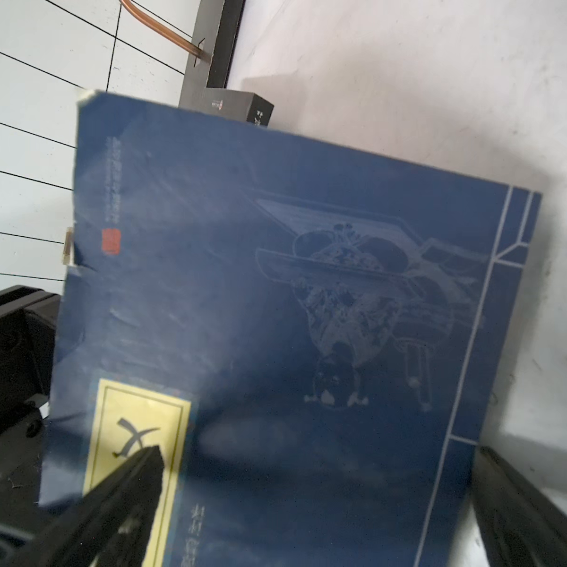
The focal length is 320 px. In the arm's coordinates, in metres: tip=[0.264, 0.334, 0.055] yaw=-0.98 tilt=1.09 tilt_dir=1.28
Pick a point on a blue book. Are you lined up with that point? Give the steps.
Blue book: at (294, 278)
Where the gripper would land if lowered straight down: (317, 464)
Offset right in the picture ≈ 0.011 m, after correcting for the viewing angle (in raw pixels, the point is left of the landing spot)
Offset up in the picture ≈ 0.048 m
Picture right, in the arm's axes = (cos(yaw), sin(yaw)) = (cos(-0.98), sin(-0.98)) = (0.557, -0.830)
Picture up, in the arm's axes = (-sin(yaw), cos(yaw)) = (0.830, 0.557)
Move = offset right × picture right + offset up × picture up = 0.011 × (0.557, -0.830) + 0.048 × (0.830, 0.557) = (0.046, 0.018) m
New position = tip + move = (0.264, 0.334) + (0.046, 0.018) = (0.310, 0.352) m
Distance to move = √(0.046² + 0.018²) = 0.049 m
Lined up (within 0.02 m)? 0.049 ≥ 0.02, so no
